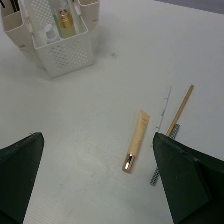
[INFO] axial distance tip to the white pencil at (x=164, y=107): 18.0 cm
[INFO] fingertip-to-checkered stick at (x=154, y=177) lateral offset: right by 10.2 cm
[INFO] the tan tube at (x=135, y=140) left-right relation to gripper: right
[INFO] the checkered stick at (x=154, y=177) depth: 32.4 cm
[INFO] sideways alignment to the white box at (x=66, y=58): left by 7.3 cm
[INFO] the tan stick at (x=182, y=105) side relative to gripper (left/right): right
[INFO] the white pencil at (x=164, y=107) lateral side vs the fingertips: right
